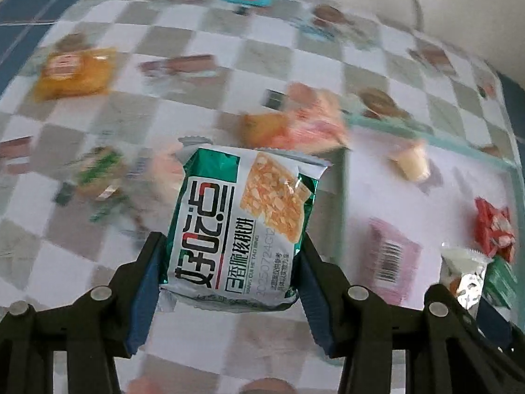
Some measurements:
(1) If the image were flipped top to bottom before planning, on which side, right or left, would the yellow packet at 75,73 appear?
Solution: Left.
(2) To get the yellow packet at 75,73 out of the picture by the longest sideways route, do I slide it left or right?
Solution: Right.
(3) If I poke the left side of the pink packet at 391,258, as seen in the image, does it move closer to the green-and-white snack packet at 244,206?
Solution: No.
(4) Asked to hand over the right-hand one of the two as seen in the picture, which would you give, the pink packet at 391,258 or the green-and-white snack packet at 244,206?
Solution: The pink packet.
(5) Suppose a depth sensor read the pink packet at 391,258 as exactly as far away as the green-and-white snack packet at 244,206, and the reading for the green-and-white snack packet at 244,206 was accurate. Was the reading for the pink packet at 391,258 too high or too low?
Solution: Too low.
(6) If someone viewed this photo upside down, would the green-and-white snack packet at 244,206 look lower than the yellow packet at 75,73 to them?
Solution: No.
